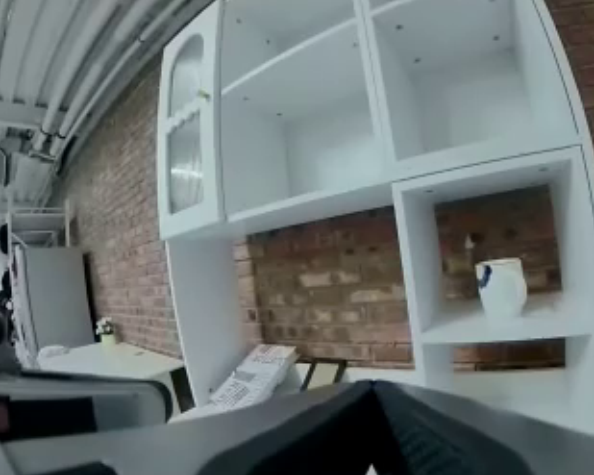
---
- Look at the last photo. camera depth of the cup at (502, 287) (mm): 367
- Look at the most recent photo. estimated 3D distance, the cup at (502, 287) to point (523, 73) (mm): 456
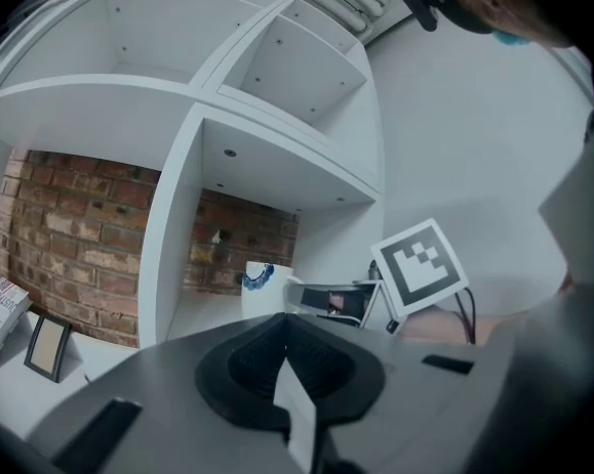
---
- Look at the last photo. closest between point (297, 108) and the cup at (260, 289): cup at (260, 289)
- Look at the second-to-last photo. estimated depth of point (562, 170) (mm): 319
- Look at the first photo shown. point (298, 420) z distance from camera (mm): 79
